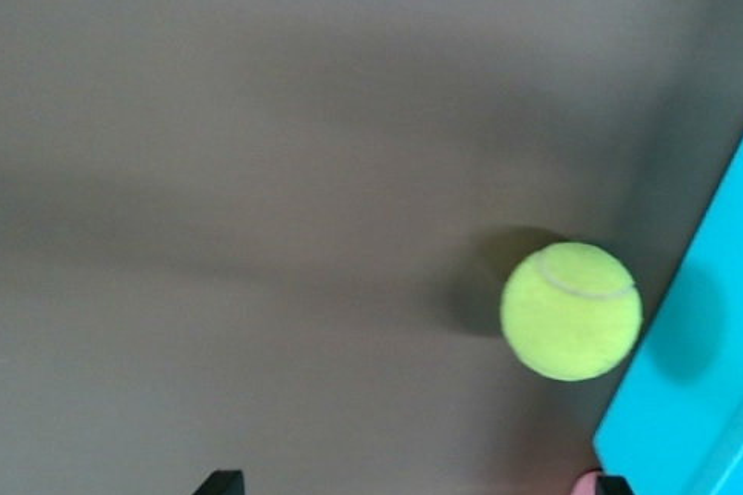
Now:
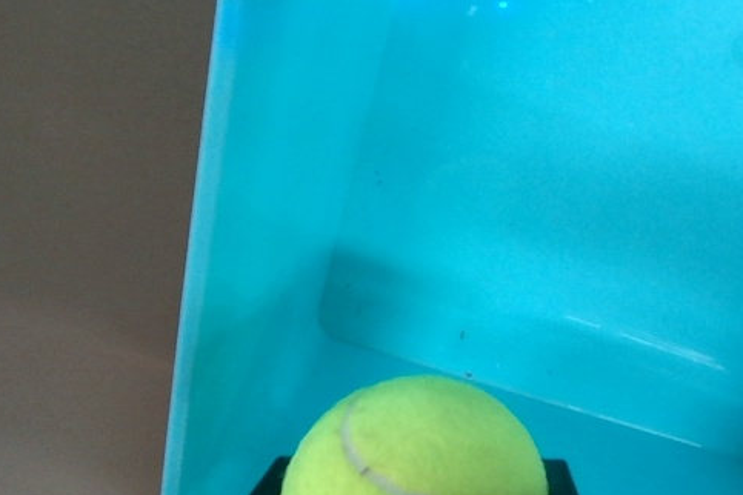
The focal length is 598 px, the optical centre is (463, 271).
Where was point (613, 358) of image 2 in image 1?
out of view
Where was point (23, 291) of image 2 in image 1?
[434, 463]
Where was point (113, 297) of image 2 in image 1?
[493, 453]
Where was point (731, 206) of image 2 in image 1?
out of view
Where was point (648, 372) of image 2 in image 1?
out of view
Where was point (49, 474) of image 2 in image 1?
out of view
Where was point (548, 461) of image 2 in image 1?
on the gripper
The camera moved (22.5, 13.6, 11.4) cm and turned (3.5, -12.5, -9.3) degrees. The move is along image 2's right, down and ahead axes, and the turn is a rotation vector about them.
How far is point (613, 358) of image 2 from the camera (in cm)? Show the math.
Same point in image 1: out of view, so can't triangulate
Depth by eye ≈ 24.7 cm
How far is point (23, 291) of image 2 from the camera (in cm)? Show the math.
Same point in image 1: (434, 463)
Lens distortion: small
With the camera's turn undone = (434, 463) rotated by (-3.5, 12.5, 9.3) degrees = (531, 509)
Shift in x = 531 - 23 = 508 px
Pixels from centre = 531 - 463 = 68 px
Depth = (focal length × move right - pixels from centre × move ahead) / shift = (598 × 22.5 - 68 × 11.4) / 508 = (13455 - 775.2) / 508 = 12679.8 / 508 = 25.0 cm
